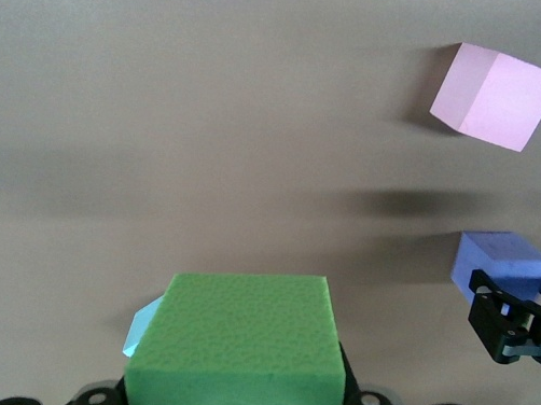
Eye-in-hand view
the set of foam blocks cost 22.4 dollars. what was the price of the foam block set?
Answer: the foam block set cost 22.4 dollars.
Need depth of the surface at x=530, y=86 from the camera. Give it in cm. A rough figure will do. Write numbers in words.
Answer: thirty-one centimetres
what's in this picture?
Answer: a close-up view of colored foam-like blocks in green, pink, blue and light cyan on a plain greyish surface, with some black gripper parts at the edges.
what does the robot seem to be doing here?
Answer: it looks like it's handling or picking up colored blocks.
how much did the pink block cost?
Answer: can't tell from the photo
